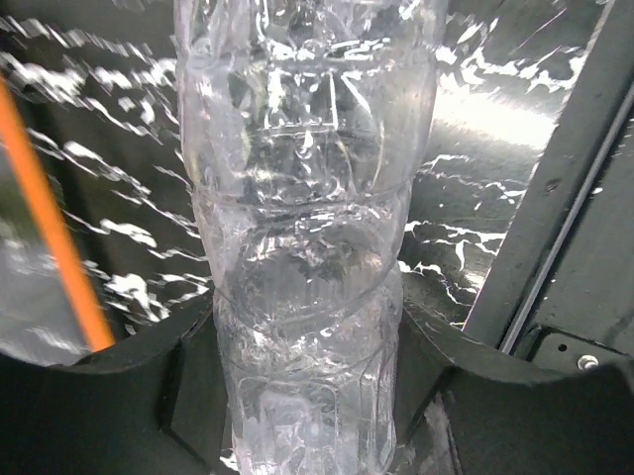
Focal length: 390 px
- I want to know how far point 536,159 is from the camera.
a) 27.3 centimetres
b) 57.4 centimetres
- a
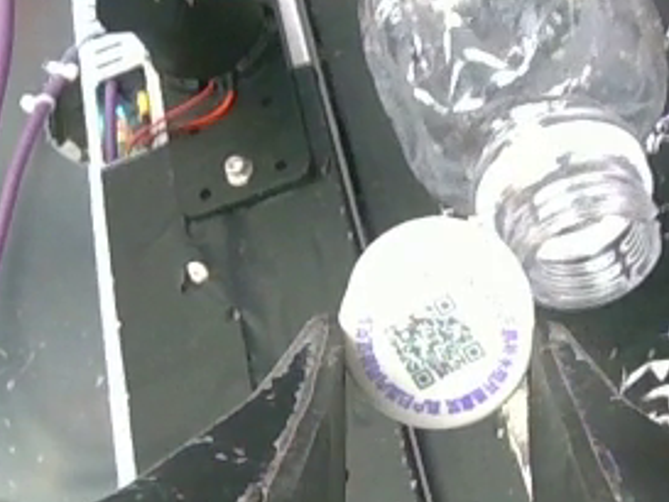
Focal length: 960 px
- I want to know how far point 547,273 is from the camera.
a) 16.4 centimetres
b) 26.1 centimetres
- a
